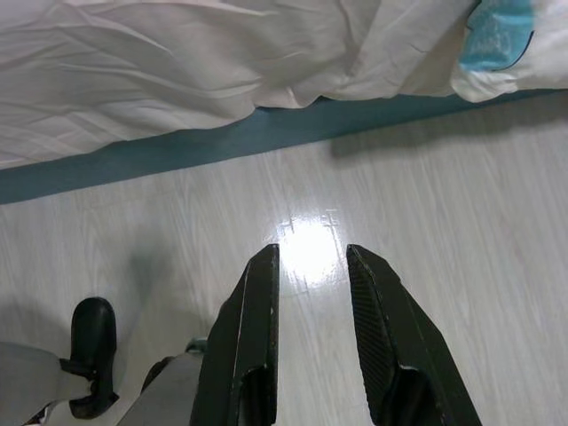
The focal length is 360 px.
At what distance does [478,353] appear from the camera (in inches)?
25.95

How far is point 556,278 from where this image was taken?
2.294 ft

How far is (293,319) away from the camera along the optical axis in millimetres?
643

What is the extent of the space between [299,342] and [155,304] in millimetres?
266

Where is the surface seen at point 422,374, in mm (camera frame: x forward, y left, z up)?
(66, -26, -31)

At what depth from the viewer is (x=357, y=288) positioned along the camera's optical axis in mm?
95

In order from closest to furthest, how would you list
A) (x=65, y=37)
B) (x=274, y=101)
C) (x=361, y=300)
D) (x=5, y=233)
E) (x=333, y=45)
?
(x=361, y=300)
(x=65, y=37)
(x=333, y=45)
(x=274, y=101)
(x=5, y=233)

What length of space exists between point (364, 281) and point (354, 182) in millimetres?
609

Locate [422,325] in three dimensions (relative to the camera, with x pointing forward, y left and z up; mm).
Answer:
(76, -30, -25)

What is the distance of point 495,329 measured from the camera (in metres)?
0.670

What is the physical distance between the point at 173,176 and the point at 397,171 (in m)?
0.429

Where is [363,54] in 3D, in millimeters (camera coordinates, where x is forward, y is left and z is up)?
(368, -83, 160)

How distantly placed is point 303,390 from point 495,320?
38.9cm

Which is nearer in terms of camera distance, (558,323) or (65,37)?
(65,37)

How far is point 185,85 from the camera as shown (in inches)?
14.26

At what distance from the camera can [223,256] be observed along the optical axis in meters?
0.644

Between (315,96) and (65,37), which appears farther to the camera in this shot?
(315,96)

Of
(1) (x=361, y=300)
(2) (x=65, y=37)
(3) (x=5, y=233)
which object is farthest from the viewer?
(3) (x=5, y=233)

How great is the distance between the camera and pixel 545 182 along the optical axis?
2.386ft

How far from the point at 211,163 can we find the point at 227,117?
0.237 metres

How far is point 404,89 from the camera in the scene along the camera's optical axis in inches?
17.95

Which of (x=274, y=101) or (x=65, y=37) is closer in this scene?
(x=65, y=37)

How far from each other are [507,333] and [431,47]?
57.4 centimetres
